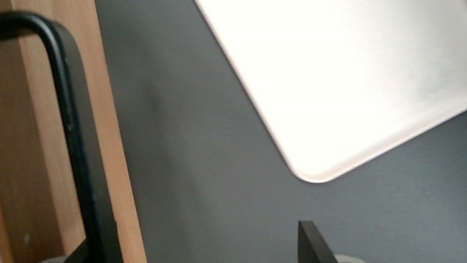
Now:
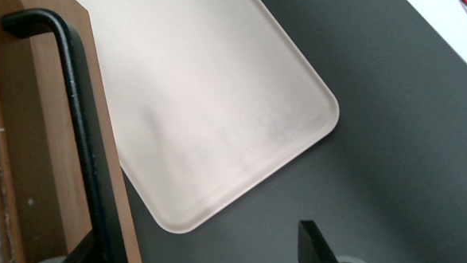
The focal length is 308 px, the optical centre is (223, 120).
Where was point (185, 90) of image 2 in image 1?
[332, 34]
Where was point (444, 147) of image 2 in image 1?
out of view
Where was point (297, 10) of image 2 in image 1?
out of view
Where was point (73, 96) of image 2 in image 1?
moved
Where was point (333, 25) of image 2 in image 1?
out of view
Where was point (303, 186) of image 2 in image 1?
[449, 147]
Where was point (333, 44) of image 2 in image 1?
out of view
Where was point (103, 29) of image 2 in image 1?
out of view
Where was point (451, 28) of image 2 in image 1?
out of view
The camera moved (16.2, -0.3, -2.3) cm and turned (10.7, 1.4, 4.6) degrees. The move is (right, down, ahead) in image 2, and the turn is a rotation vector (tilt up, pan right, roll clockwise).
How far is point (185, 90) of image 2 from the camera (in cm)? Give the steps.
In image 1: (332, 34)
Lens distortion: small
With the camera's turn undone = (332, 34) rotated by (-10.7, -1.4, -4.6) degrees = (315, 86)
Disparity in x = 315 - 185 = 130 px
Pixels from centre = 315 - 223 = 92 px
Depth = (focal length · move right - pixels from centre · move ahead) / disparity = (308 · 16.2 - 92 · (-2.3)) / 130 = (4989.6 - (-211.6)) / 130 = 5201.2 / 130 = 40.0 cm
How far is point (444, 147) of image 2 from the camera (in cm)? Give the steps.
In image 1: out of view, so can't triangulate
Depth by eye ≈ 36.1 cm
